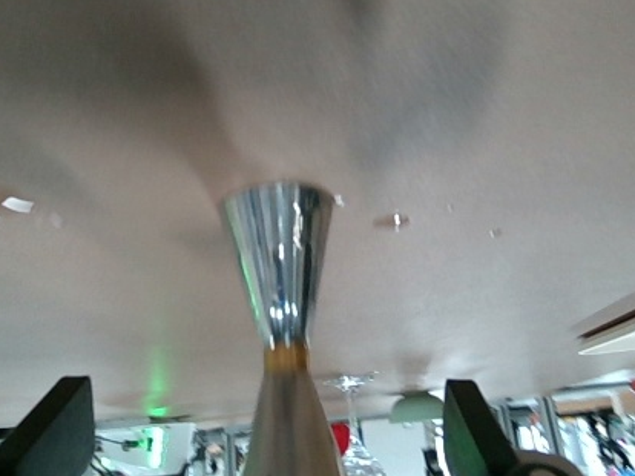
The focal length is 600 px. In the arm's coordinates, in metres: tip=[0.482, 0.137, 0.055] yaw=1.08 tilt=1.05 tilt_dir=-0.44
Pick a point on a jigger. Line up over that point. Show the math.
Jigger: at (278, 260)
Where the gripper would land: (267, 414)
Offset right in the picture ≈ 0.007 m
Offset up in the picture ≈ -0.009 m (as if seen from straight overhead; perspective puts the point's pixel above the landing spot)
Picture right, in the arm's axes = (cos(yaw), sin(yaw)) = (cos(1.08), sin(1.08)) = (0.471, 0.882)
Picture up, in the arm's axes = (-sin(yaw), cos(yaw)) = (-0.882, 0.471)
Move = offset right × picture right + offset up × picture up = 0.007 × (0.471, 0.882) + (-0.009) × (-0.882, 0.471) = (0.011, 0.002) m
Goal = tip + move = (0.482, 0.137) + (0.011, 0.002) = (0.493, 0.139) m
Distance to move = √(0.011² + 0.002²) = 0.011 m
Lined up before the move (within 0.02 m)? 0.011 < 0.02, so yes
